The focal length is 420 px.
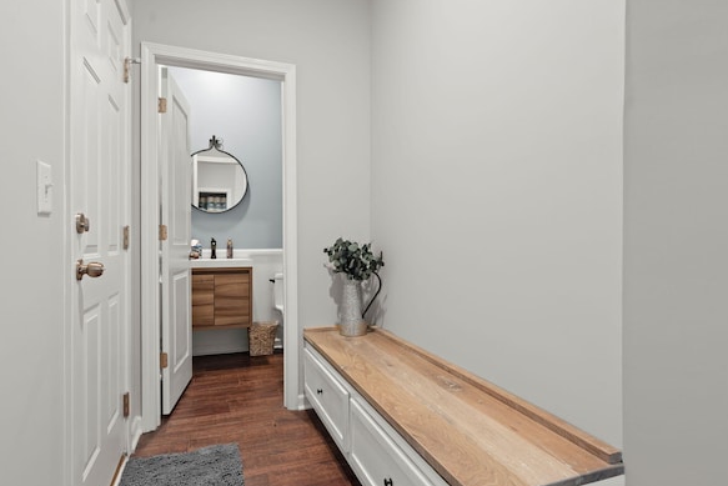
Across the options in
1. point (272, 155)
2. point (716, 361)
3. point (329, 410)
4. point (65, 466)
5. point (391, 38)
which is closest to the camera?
point (716, 361)

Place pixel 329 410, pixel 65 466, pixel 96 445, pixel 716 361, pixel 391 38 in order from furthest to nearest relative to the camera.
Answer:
pixel 391 38
pixel 329 410
pixel 96 445
pixel 65 466
pixel 716 361

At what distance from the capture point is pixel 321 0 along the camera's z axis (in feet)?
8.70

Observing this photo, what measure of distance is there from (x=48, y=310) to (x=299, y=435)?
1509 mm

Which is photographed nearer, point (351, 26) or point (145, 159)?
point (145, 159)

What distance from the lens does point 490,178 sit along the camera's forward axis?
1.57 meters

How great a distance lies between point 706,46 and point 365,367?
5.01 ft

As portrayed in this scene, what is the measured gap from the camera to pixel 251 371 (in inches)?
130

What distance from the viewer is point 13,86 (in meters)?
0.87

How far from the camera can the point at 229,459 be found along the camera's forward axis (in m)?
1.95

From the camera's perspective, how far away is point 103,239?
1630 millimetres

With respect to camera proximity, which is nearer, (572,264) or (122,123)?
(572,264)

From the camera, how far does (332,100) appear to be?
2.67 metres

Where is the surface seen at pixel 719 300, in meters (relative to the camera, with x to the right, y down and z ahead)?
(0.73, 0.12, 0.85)

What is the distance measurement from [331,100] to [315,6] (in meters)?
0.58

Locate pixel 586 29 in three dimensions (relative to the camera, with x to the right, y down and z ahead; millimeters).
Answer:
(619, -594, 1168)

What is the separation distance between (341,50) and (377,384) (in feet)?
6.86

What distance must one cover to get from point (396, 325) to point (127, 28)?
2.07m

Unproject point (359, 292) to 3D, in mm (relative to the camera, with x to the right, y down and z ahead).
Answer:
(-30, 300, 2485)

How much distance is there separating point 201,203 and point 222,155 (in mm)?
510

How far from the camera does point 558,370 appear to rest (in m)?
1.25

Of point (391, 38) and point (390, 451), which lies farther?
point (391, 38)

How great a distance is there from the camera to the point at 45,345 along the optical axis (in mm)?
1036
